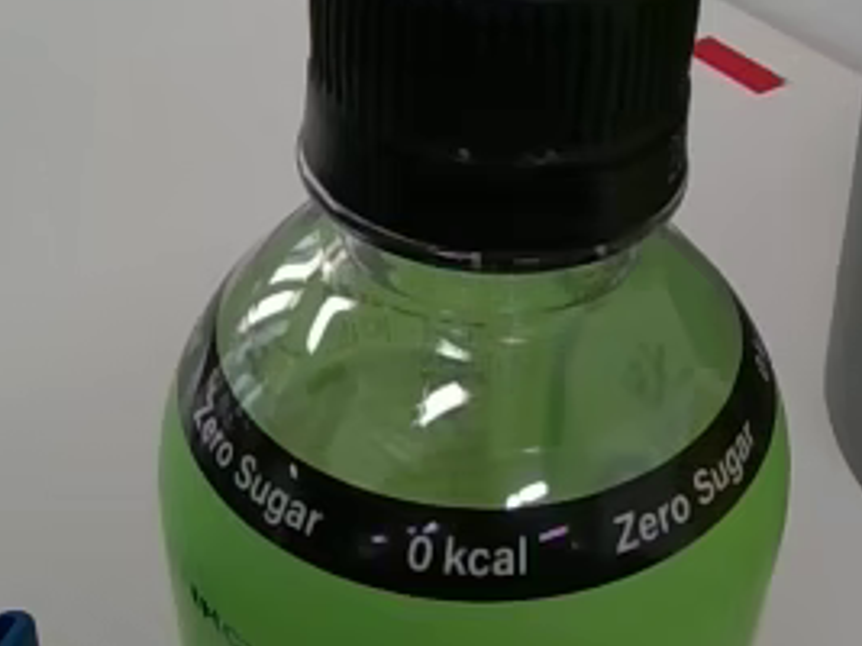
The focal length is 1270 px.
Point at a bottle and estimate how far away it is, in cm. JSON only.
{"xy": [472, 534], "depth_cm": 10.1}
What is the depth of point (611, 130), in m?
0.092
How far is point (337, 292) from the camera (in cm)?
10.7
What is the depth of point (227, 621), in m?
0.112
